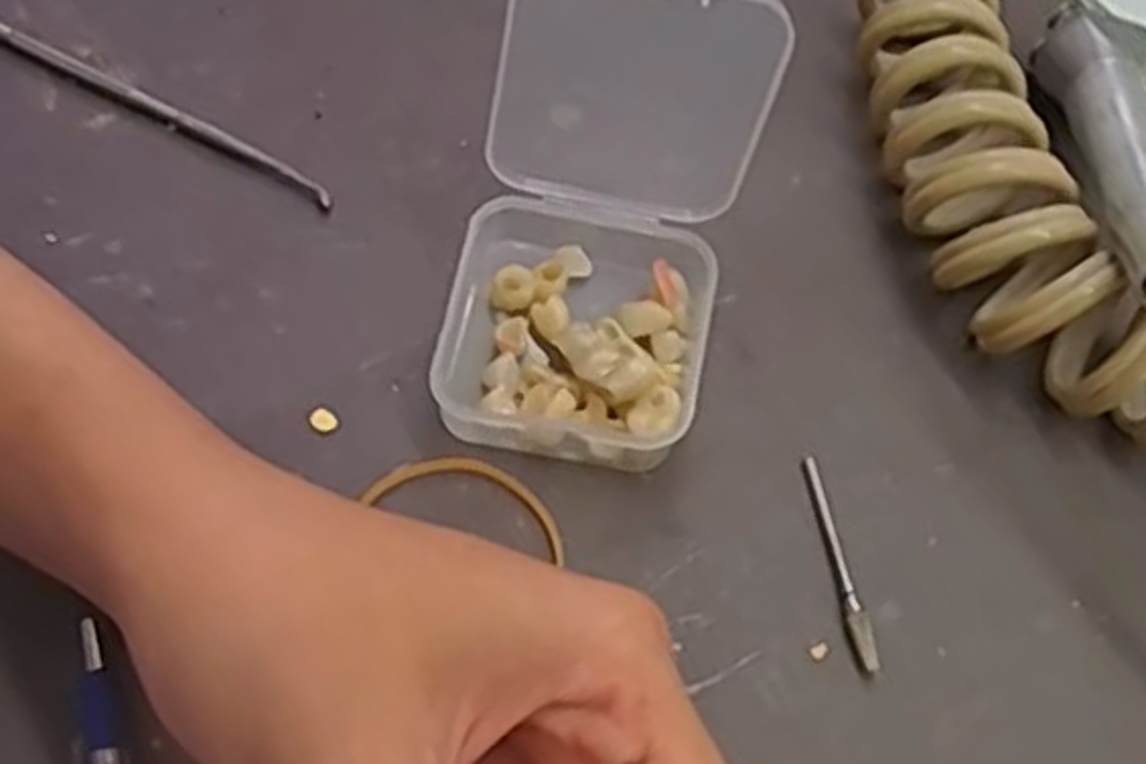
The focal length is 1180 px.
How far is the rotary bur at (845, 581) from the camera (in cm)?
24.7
